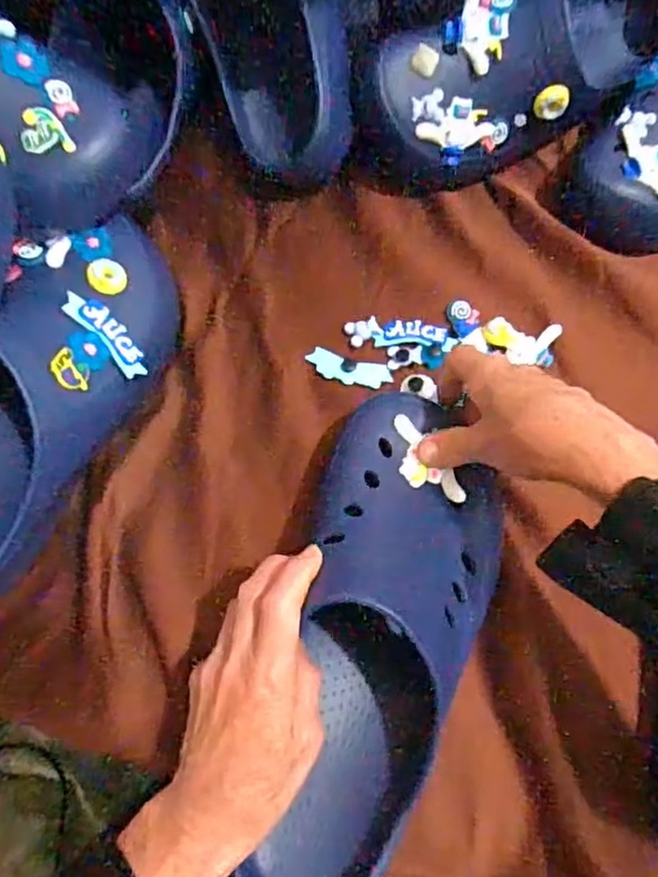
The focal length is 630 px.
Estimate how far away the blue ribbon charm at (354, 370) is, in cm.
46.3
